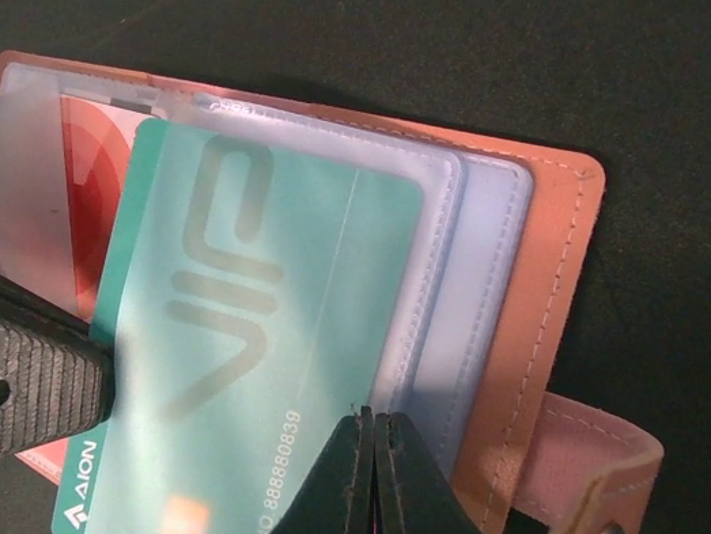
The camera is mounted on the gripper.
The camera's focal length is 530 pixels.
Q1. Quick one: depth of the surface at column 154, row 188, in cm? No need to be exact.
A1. 10 centimeters

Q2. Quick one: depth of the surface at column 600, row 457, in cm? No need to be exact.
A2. 8 centimeters

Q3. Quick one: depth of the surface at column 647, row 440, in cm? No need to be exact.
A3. 8 centimeters

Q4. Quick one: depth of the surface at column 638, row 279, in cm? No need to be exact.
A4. 9 centimeters

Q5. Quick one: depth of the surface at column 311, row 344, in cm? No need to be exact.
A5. 10 centimeters

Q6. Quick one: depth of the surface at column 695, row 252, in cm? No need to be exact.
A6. 8 centimeters

